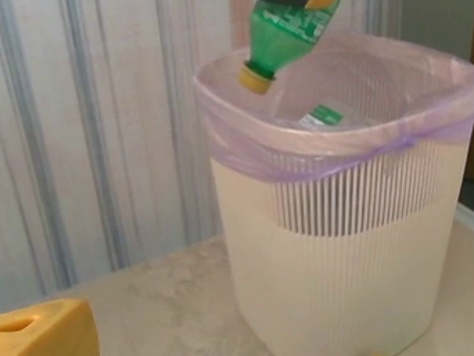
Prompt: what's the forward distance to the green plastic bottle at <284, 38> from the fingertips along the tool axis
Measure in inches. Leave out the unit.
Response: 14.5

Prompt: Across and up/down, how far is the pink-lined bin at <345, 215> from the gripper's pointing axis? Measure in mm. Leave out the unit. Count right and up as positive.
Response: (22, -201)

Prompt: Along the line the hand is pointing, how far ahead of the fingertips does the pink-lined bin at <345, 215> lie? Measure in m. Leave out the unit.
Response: 0.311

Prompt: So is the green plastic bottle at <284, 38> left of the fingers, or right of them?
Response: left

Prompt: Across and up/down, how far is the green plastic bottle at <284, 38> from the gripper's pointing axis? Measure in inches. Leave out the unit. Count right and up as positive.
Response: (-1.2, -2.5)

